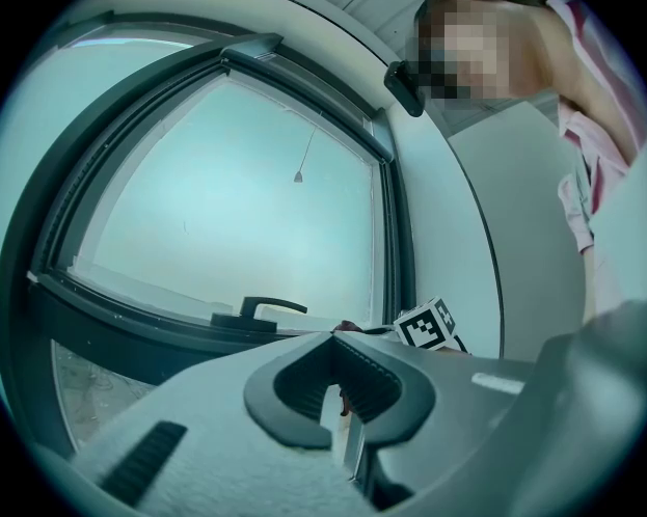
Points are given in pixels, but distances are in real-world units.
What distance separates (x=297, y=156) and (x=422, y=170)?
0.529m

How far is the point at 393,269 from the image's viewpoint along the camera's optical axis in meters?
0.482

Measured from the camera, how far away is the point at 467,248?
1.232 feet

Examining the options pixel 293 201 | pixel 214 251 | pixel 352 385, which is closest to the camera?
pixel 352 385

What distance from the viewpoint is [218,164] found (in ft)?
0.989

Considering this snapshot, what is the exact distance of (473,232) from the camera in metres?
0.369

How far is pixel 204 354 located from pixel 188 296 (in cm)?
11.6

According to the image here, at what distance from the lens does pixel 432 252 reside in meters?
0.466

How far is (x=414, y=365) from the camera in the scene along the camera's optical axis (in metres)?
0.058

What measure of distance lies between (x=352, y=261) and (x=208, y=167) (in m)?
0.466

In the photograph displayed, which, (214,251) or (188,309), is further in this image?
(214,251)

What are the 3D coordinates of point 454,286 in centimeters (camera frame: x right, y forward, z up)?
(39.2, 38.5, -8.4)

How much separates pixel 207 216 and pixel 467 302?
2.248 ft

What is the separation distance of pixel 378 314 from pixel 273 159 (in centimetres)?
56.5

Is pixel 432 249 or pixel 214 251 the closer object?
pixel 214 251

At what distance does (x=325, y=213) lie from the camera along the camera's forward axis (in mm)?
461

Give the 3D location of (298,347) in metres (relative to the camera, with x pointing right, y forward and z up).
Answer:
(-0.015, 0.084, -0.052)

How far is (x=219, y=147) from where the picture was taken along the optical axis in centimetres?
30.6

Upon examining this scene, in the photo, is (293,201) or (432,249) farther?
(432,249)

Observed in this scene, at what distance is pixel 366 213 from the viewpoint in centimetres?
58.6

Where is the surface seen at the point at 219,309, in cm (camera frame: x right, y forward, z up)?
(-19.2, 25.4, -9.5)

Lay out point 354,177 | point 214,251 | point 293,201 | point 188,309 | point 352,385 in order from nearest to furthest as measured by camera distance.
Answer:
point 352,385
point 188,309
point 214,251
point 293,201
point 354,177

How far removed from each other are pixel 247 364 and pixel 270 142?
53.3cm
